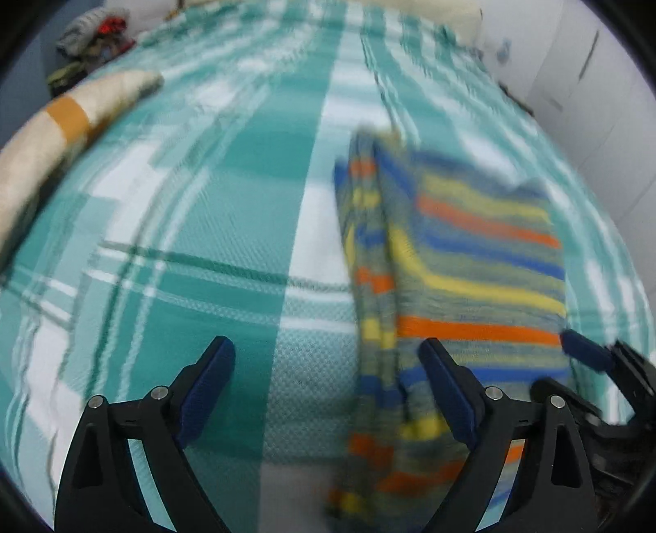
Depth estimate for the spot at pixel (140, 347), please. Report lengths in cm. Its depth is about 8.2 cm.
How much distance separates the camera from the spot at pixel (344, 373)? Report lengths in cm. 9.2 cm or so.
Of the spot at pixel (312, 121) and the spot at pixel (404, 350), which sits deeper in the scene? Looks like the spot at pixel (312, 121).
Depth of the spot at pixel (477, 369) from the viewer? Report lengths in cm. It's about 10.0 cm away.
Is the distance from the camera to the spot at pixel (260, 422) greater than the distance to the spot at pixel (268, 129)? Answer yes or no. No
